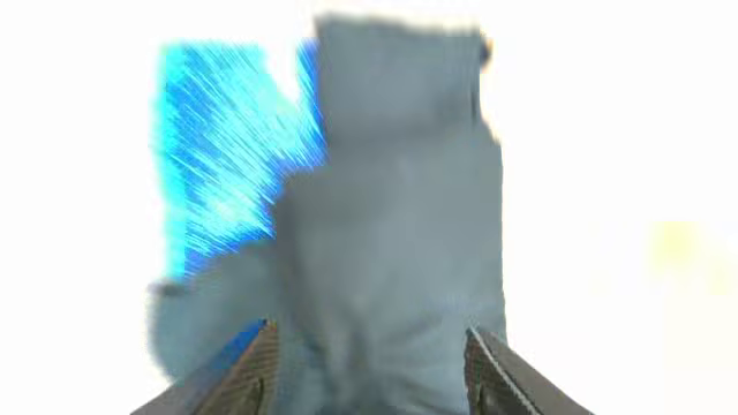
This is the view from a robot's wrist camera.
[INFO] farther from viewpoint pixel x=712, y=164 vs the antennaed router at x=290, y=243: not in view
[INFO] camera range to the dark cloth at x=392, y=232: 31.2cm
